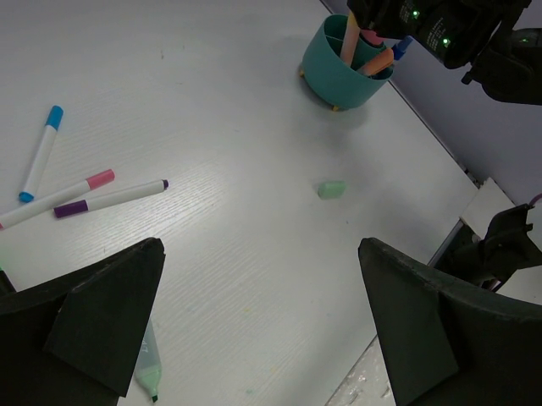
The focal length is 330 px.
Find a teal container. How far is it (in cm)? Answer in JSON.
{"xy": [335, 80], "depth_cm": 54.7}
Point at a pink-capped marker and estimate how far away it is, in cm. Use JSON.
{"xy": [49, 202], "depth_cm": 33.7}
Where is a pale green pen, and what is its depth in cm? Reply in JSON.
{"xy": [147, 372], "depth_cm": 31.3}
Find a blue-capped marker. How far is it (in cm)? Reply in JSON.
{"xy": [27, 194], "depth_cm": 33.0}
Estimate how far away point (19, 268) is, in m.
0.307
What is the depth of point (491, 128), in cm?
70.2
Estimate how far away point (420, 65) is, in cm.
74.0
